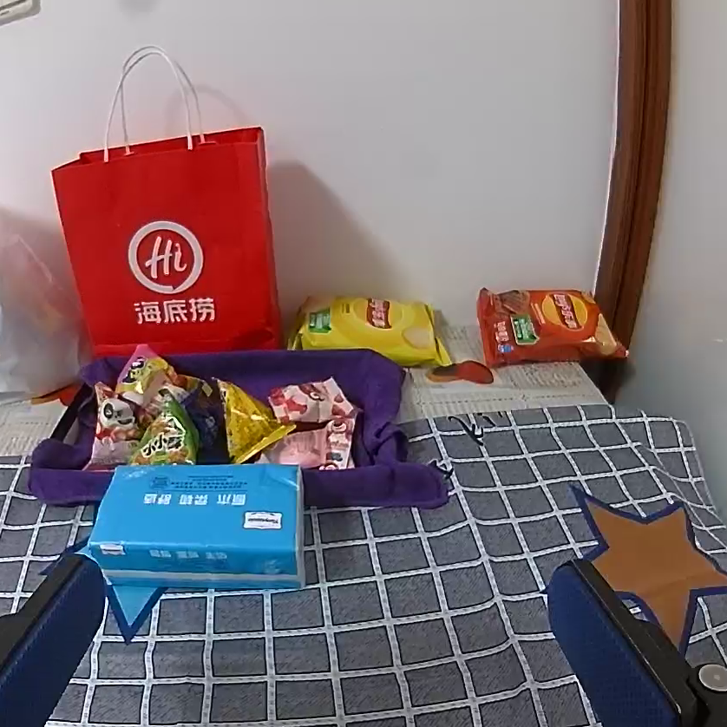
Hit the orange chip bag @ x=559, y=324 from its right side, as seen in the image: would it move toward the picture's middle? Return JSON.
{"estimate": "yes"}
Would a gripper entering from the left border of the photo reach the blue tissue pack @ x=169, y=524 sooner than one entering from the right border? Return JSON.
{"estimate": "yes"}
Two boxes are each made to snugly fit one item, the red paper bag @ x=169, y=234 or the orange chip bag @ x=559, y=324. Which box is made for the red paper bag @ x=169, y=234, the bigger box or the smaller box? Return JSON.
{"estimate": "the bigger box"}
Is the arm less likely to bump nearby things while moving the blue tissue pack @ x=169, y=524 than while moving the red paper bag @ x=169, y=234? Return JSON.
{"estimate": "yes"}
Sharing only one half of the picture, right or left, which half would mostly show the blue tissue pack @ x=169, y=524? Return JSON.
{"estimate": "left"}
